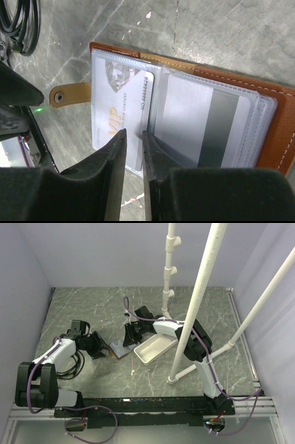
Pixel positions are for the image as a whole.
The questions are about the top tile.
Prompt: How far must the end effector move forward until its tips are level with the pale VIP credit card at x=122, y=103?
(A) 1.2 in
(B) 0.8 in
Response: B

